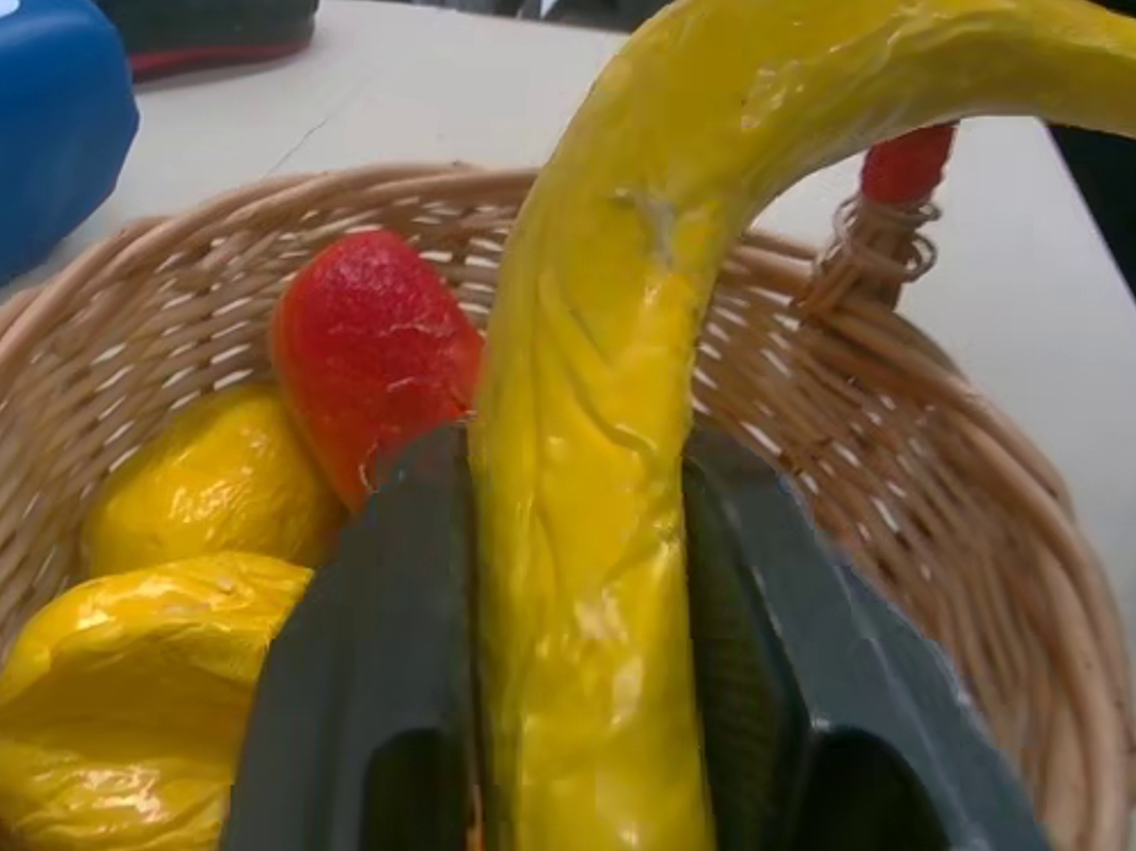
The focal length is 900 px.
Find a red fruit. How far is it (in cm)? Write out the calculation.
Pixel: (377, 343)
Edges: (295, 414), (447, 287)
Size in the image = √((447 - 295)² + (414 - 287)²) = 198 px
Real size ≈ 4.6 cm
Depth = focal length · real size / size in the image = 900 · 4.6 / 198 = 20.9 cm
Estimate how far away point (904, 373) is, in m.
0.19
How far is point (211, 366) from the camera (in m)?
0.22
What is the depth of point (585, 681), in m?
0.07
